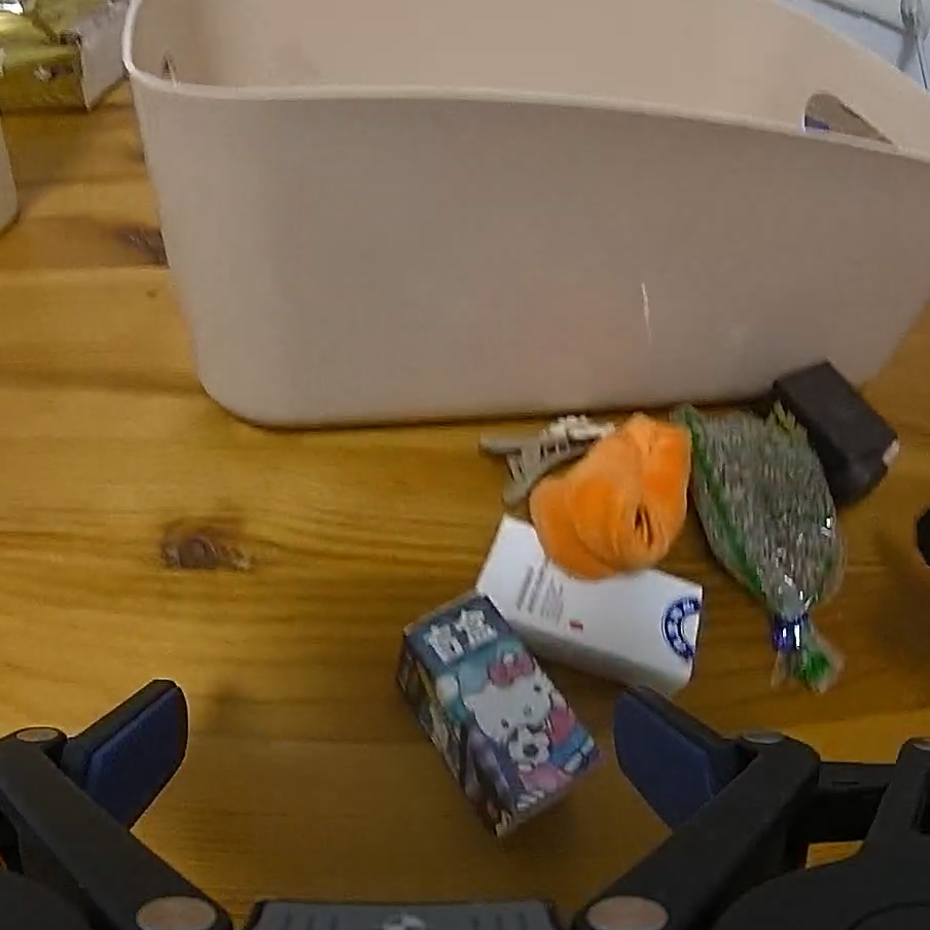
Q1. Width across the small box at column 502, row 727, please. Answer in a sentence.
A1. The width across the small box at column 502, row 727 works out to 31 mm.

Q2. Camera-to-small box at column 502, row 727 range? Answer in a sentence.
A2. Seen from the camera, the small box at column 502, row 727 lies at a depth of 161 mm.

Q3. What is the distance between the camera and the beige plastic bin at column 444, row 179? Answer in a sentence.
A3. The range from the camera to the beige plastic bin at column 444, row 179 is 161 mm.

